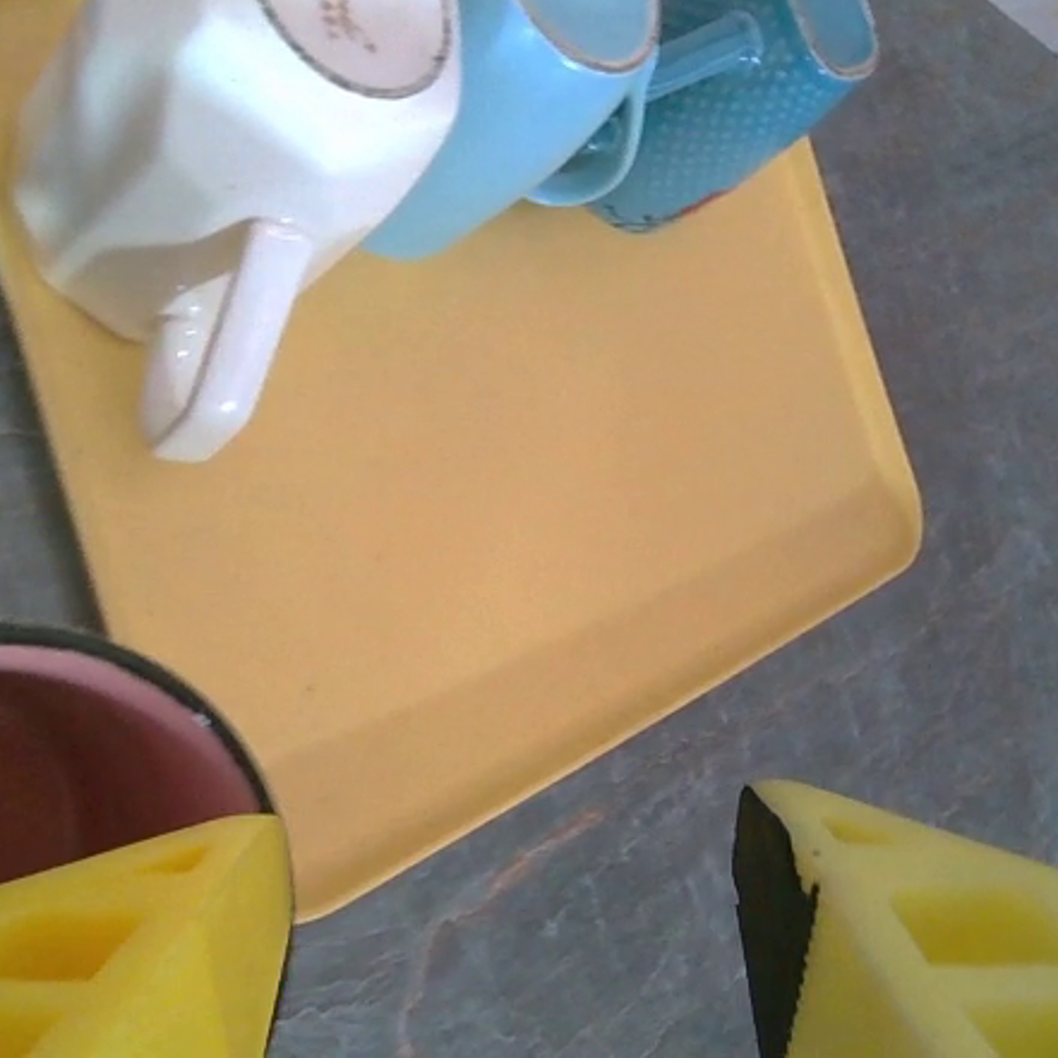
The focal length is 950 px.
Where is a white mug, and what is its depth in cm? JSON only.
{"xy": [250, 92], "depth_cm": 17.4}
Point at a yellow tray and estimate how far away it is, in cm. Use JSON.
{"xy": [564, 464], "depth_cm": 34.6}
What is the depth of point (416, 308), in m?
0.32
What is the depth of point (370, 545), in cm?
29.2
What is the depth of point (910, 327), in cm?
52.0
